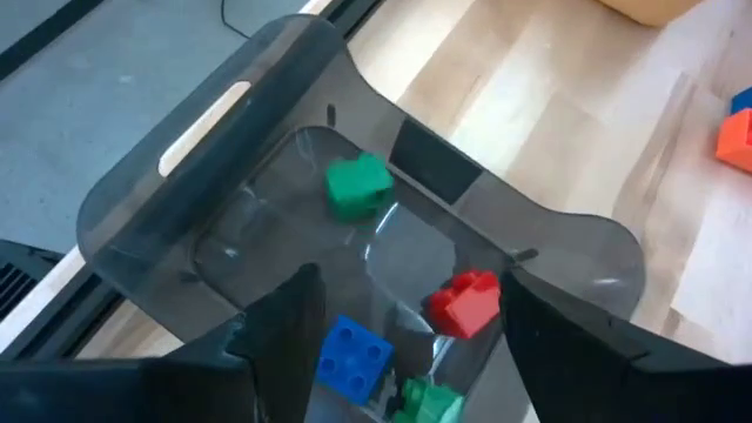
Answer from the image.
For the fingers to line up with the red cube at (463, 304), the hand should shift 31 mm right.
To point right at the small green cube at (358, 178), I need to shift 21 mm left and 6 mm up.
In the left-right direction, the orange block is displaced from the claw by 236 mm right.
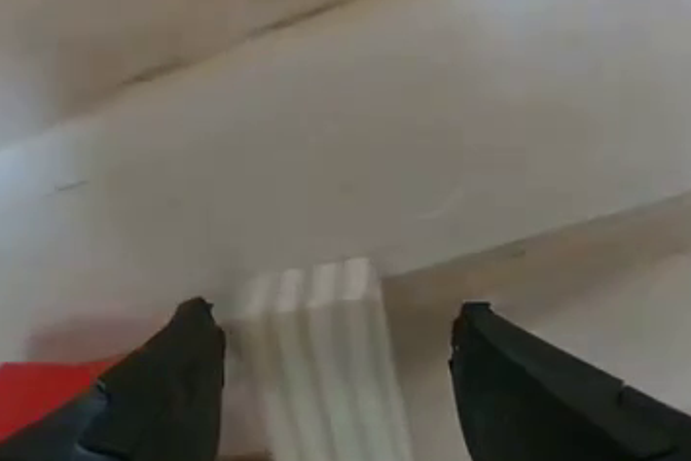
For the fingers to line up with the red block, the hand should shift 54 mm left.
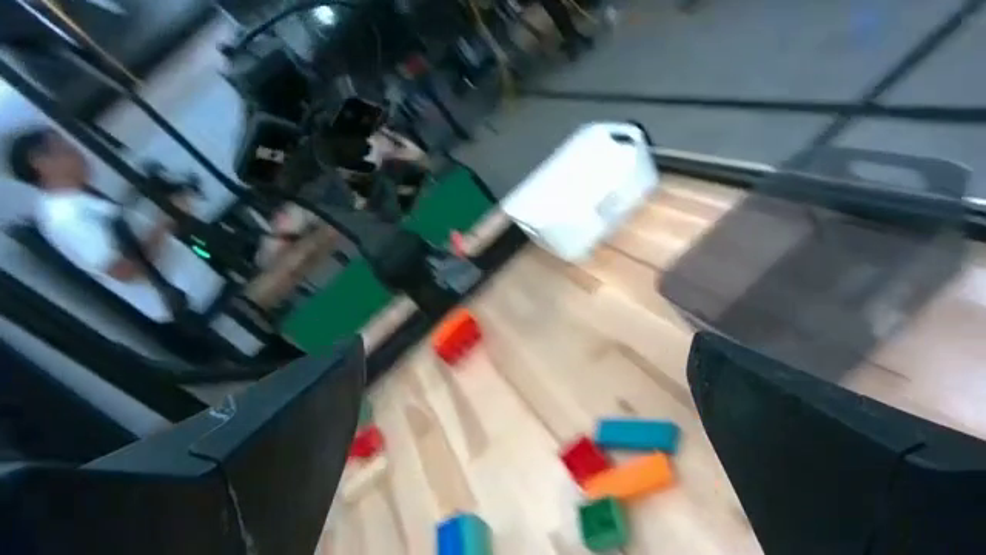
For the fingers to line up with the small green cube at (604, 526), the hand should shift 71 mm right.
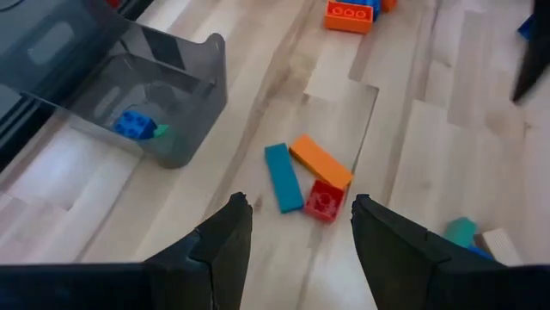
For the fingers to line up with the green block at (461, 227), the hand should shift 164 mm right.
